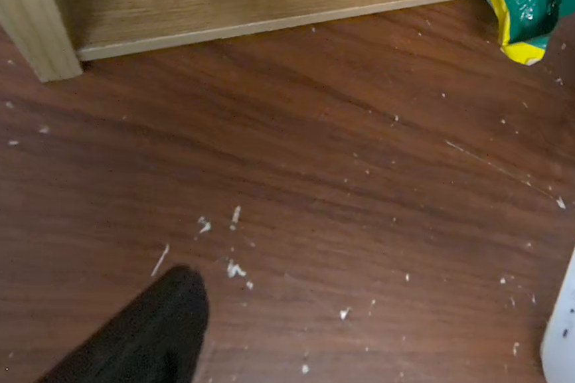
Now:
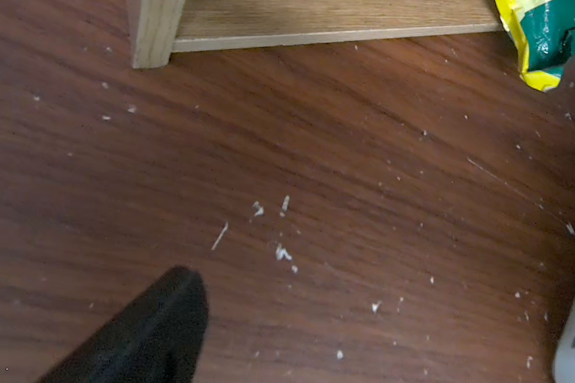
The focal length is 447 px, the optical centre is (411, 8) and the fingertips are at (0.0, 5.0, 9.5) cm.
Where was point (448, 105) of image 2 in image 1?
[422, 85]
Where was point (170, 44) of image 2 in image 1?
[72, 55]
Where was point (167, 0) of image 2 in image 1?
[33, 16]
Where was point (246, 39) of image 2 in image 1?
[172, 38]
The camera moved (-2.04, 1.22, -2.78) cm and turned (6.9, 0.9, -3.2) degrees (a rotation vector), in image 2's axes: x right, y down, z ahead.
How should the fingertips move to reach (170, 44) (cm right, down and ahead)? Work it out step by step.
In image 1: (72, 55)
Lens distortion: small
With the camera's turn undone = (72, 55) rotated by (-6.9, -0.9, 3.2) degrees = (51, 91)
Parallax in x = 51 - 170 = -119 px
Pixels from centre = 51 - 411 = -360 px
Depth = (focal length * move right - pixels from centre * move ahead) / parallax = (447 * (-2.04) - (-360) * (-2.78)) / (-119) = (-911.88 - 1000.8) / (-119) = -1912.68 / (-119) = 16.1 cm
Right of the camera = (x - centre x) * depth / focal length = (170 - 411) * 16.1 / 447 = -8.7 cm
Down from the camera = (y - centre y) * depth / focal length = (44 - 8) * 16.1 / 447 = 1.3 cm
From the fingertips = (right, down, depth) - fingertips = (-8.7, 1.3, 16.1) - (0.0, 5.0, 9.5) = (-8.7, -3.7, 6.6) cm
Between the fingers? no
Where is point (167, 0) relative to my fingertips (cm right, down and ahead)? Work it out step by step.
In image 1: (33, 16)
Lens distortion: small
With the camera's turn undone = (33, 16) rotated by (-6.9, -0.9, 3.2) degrees = (17, 49)
Parallax in x = 17 - 167 = -150 px
Pixels from centre = 17 - 411 = -394 px
Depth = (focal length * move right - pixels from centre * move ahead) / parallax = (447 * (-2.04) - (-394) * (-2.78)) / (-150) = (-911.88 - 1095.32) / (-150) = -2007.2 / (-150) = 13.4 cm
Right of the camera = (x - centre x) * depth / focal length = (167 - 411) * 13.4 / 447 = -7.3 cm
Down from the camera = (y - centre y) * depth / focal length = (0 - 8) * 13.4 / 447 = -0.2 cm
From the fingertips = (right, down, depth) - fingertips = (-7.3, -0.2, 13.4) - (0.0, 5.0, 9.5) = (-7.3, -5.2, 3.9) cm
Between the fingers? no
